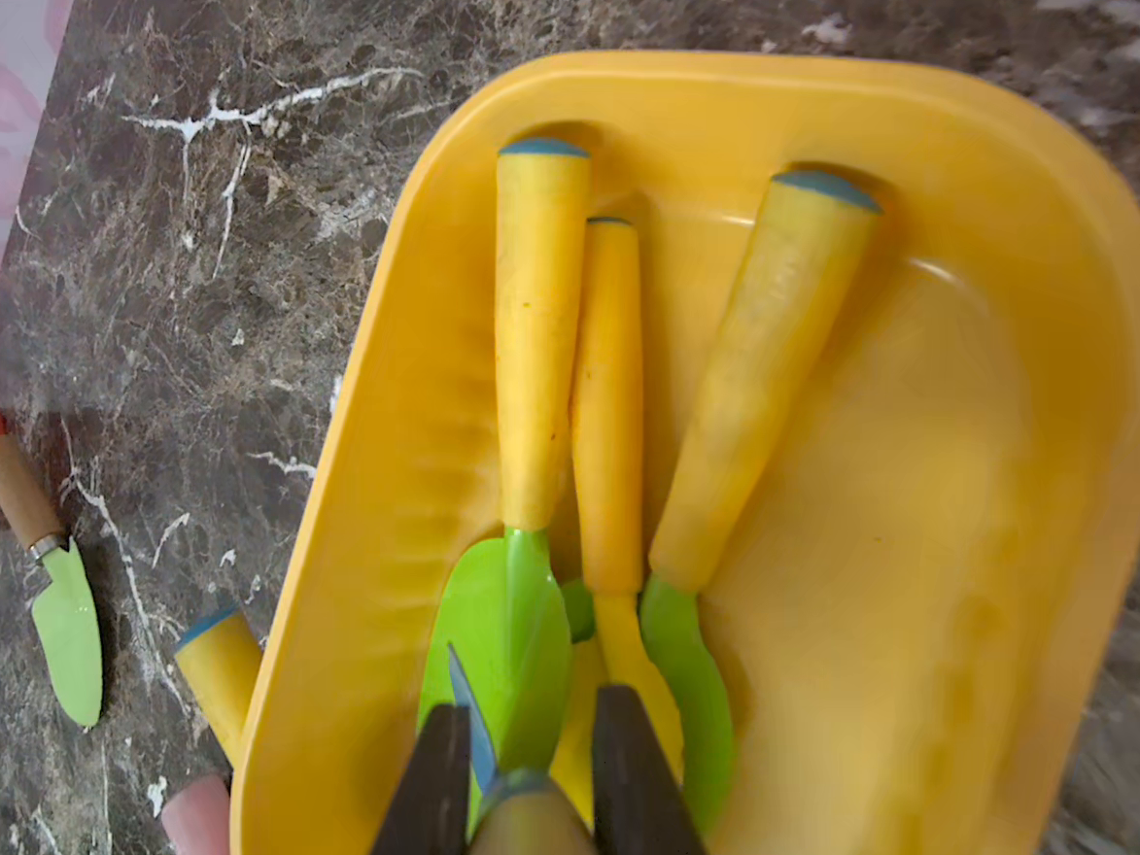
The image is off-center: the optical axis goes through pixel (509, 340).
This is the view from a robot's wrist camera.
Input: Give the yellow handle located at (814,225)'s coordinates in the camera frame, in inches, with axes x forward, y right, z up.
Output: [5.7, 2.6, 1.0]
